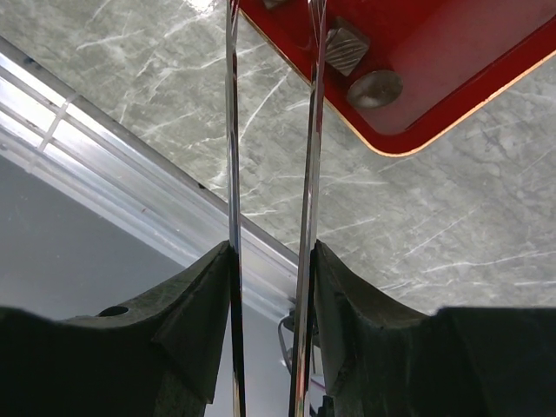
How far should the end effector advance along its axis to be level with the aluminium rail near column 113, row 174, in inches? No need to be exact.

5 inches

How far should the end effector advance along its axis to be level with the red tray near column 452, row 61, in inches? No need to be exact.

6 inches

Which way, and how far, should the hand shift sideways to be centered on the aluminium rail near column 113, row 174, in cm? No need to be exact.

Left by 15 centimeters

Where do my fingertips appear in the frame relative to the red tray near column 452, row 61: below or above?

Below

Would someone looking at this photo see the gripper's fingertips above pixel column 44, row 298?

Yes

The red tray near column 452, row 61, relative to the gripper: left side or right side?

Right

